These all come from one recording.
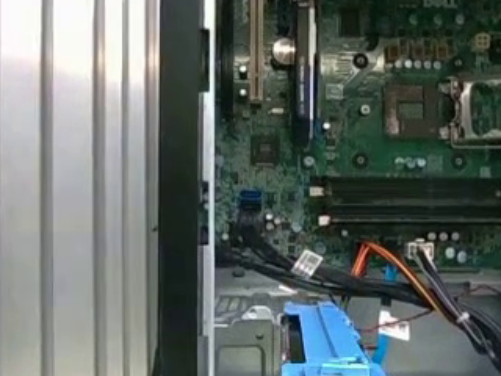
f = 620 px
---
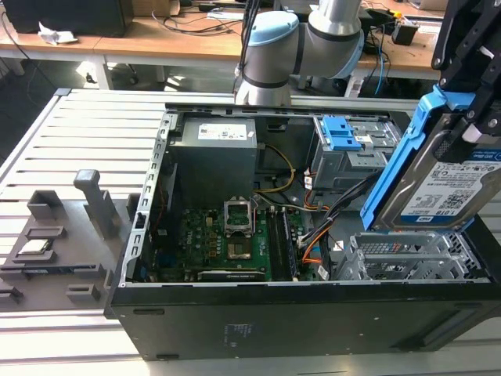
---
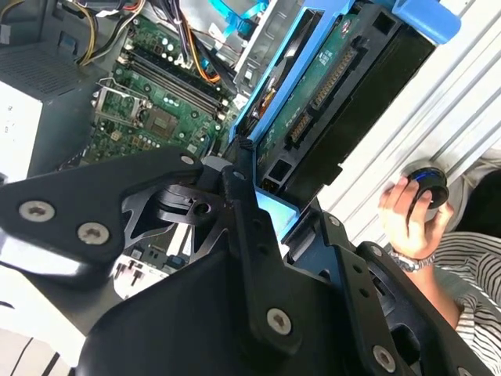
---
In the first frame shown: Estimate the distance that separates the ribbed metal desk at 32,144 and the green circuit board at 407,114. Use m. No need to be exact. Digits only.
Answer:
0.28
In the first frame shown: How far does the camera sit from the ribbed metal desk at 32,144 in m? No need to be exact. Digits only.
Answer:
0.48
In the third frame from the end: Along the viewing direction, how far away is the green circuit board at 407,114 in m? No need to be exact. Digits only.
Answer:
0.46
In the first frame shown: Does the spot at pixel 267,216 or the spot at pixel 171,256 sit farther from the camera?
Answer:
spot at pixel 267,216
